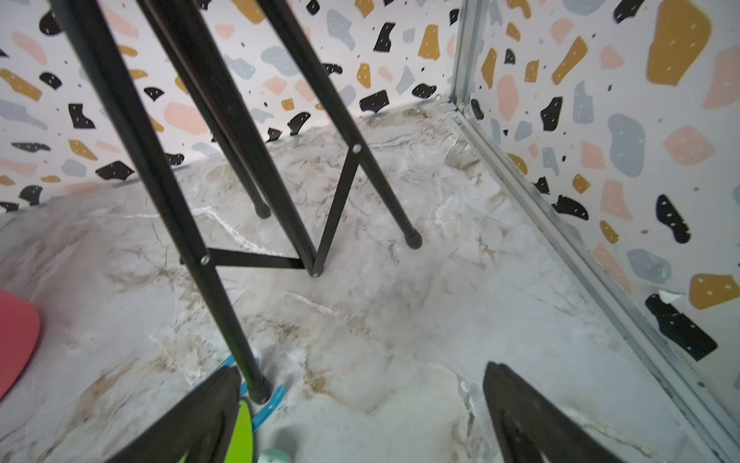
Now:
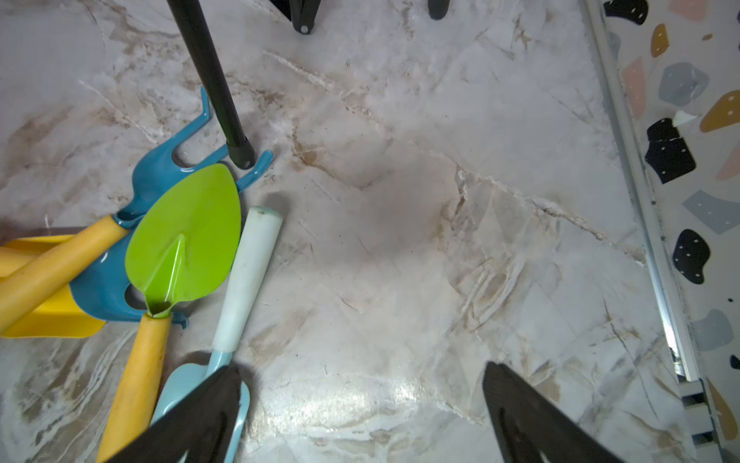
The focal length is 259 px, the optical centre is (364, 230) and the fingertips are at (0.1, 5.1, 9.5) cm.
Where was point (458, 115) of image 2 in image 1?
[449, 324]
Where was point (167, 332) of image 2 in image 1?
out of view
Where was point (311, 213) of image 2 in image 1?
[320, 449]
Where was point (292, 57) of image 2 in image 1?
[307, 294]
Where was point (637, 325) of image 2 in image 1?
out of view
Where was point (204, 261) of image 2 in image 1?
out of view
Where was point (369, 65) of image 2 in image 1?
[367, 291]
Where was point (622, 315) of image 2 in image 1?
out of view
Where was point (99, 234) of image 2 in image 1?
out of view
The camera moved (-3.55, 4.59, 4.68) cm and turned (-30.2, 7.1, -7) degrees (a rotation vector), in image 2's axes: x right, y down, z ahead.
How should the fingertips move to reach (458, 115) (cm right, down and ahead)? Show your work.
Same point in image 1: (449, 324)
Lens distortion: small, but non-square pixels can throw off triangulation
Depth ≈ 22.8 cm
Right of the camera ≈ 8.3 cm
Down from the camera ≈ -9.4 cm
From the fingertips = (right, down, depth) - fingertips = (8.3, -9.4, 22.8) - (0.1, 5.1, 9.5) = (8.2, -14.5, 13.3) cm
Between the fingers? no
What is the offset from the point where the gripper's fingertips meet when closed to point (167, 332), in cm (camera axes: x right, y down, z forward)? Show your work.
Same point in image 1: out of view, so can't triangulate
Depth ≈ 18.7 cm
Right of the camera ≈ -14.2 cm
Down from the camera ≈ 6.9 cm
From the fingertips = (right, down, depth) - fingertips = (-14.2, 6.9, 18.7) - (0.1, 5.1, 9.5) = (-14.3, 1.8, 9.2) cm
Between the fingers? no
